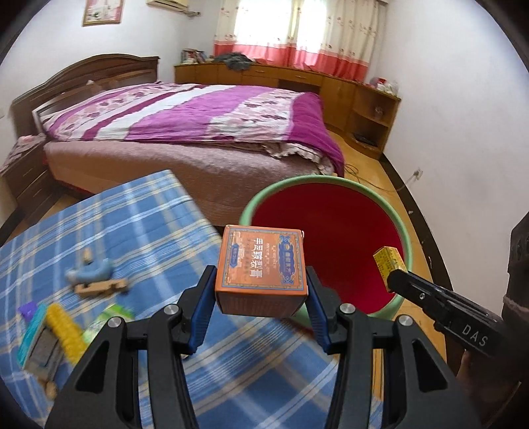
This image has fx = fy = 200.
Operator: Is the breadth of the orange box seen at column 261, row 279 smaller than 3cm? True or false?
Robot: False.
Operator: What is the distance between the blue plaid cloth seen at column 256, row 373 and the green packet seen at column 112, row 310, measured point to point? Use cm.
Robot: Around 14.9cm.
Operator: Please report the distance between the lens and the green packet. Use cm.
Robot: About 14.4cm from the camera.
